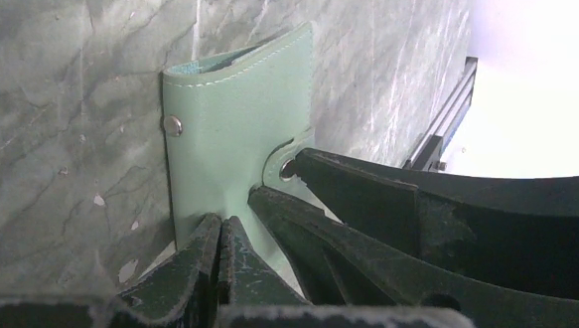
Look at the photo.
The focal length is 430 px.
By my estimate, the spot at (x=78, y=184) is 0.11 m from the camera.
The camera depth at the spot at (x=469, y=151) is 0.69 m.
Between the spot at (x=65, y=305) and the spot at (x=302, y=45), the one lying at greater depth is the spot at (x=302, y=45).
Along the camera's viewing axis, the spot at (x=447, y=24) is 0.43 m out.
distance from the spot at (x=302, y=45) to the spot at (x=469, y=151) is roughly 0.59 m
